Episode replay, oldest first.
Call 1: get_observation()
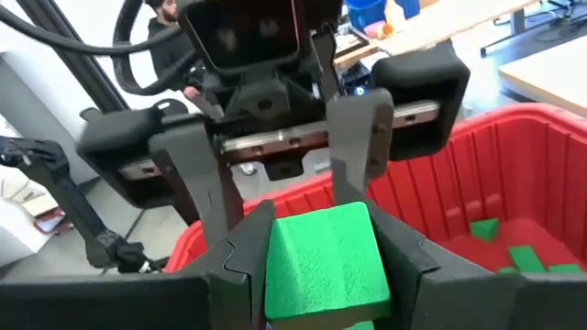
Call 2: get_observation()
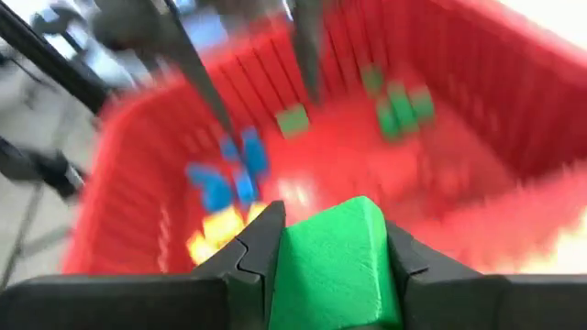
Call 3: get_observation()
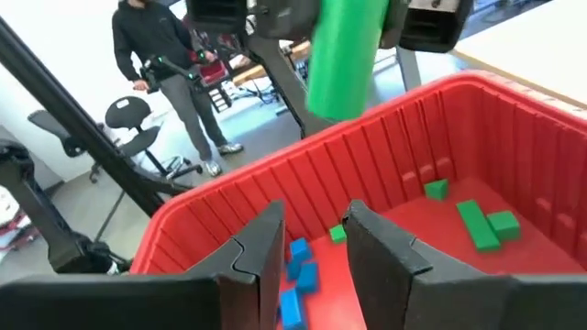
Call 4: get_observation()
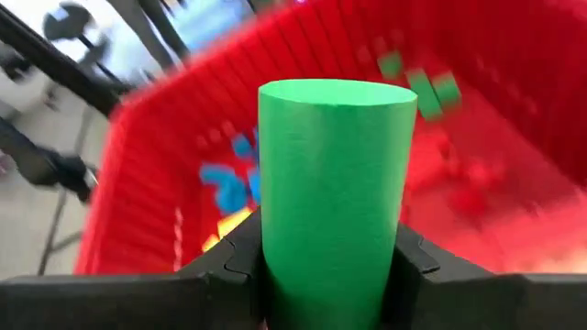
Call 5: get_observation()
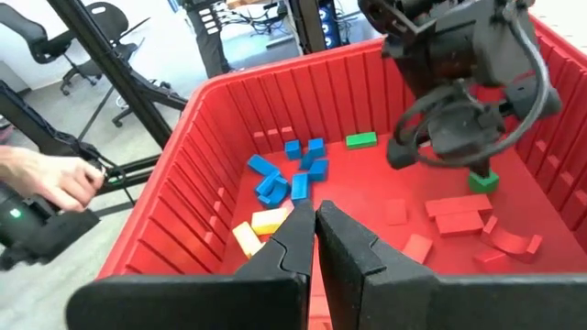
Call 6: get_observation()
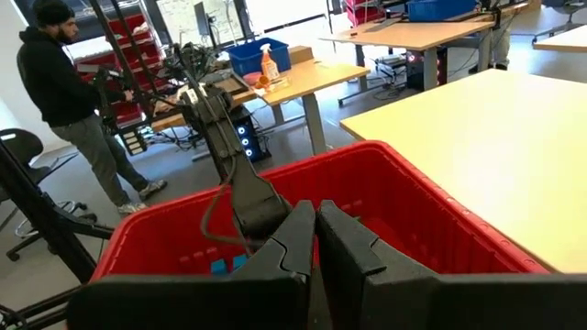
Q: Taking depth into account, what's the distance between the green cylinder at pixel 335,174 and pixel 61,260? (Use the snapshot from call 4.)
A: roughly 2.619 metres
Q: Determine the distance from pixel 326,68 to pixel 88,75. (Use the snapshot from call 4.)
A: Somewhere around 0.429 metres.
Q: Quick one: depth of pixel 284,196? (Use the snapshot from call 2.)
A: Estimated at 0.531 metres.
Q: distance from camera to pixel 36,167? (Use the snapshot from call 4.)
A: It's roughly 0.659 metres from the lens.
